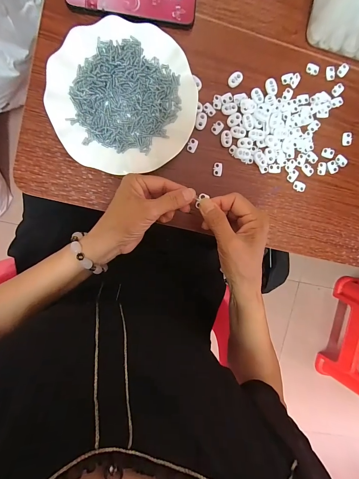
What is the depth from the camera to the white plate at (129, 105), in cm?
32.8
